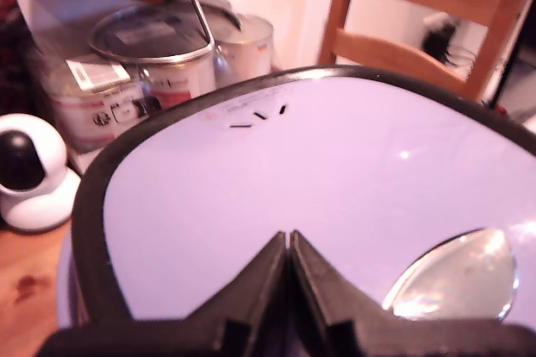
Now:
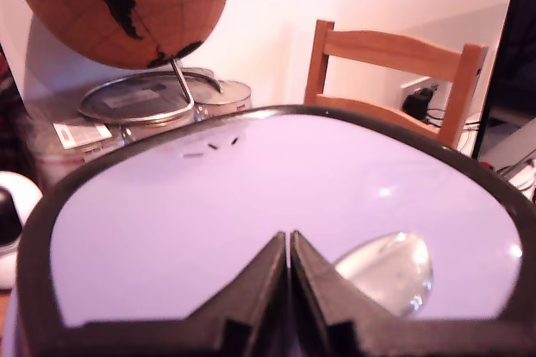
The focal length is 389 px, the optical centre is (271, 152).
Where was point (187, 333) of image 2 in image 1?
on the gripper
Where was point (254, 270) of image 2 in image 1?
on the gripper
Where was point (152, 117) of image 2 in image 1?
[170, 58]
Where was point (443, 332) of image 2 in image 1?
on the gripper
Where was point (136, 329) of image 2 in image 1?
on the gripper
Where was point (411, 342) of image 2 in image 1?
on the gripper
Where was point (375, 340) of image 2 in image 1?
on the gripper
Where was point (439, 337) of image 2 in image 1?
on the gripper
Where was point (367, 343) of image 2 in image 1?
on the gripper
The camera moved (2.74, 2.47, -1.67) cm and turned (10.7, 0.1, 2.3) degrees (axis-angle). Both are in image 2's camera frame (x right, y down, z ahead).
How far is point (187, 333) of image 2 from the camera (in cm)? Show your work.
In image 1: it moves with the camera, so can't triangulate
Depth by eye: about 5.6 cm
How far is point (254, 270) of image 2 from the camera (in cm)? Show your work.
In image 1: it moves with the camera, so can't triangulate
Depth by eye: about 10.1 cm
